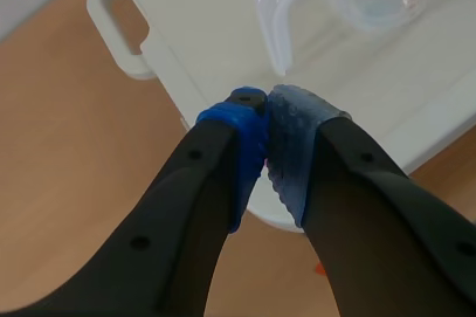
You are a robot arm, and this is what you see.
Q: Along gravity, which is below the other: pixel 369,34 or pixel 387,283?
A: pixel 369,34
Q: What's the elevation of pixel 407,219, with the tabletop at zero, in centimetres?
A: 21.5 cm
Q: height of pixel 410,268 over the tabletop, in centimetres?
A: 21.4 cm
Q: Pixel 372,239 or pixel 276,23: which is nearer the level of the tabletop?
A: pixel 276,23
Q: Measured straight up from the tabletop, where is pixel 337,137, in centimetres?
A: 20.2 cm
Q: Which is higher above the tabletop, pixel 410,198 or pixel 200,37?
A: pixel 410,198
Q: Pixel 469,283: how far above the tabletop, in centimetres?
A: 22.1 cm
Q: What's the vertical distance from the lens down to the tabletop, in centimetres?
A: 29.1 cm
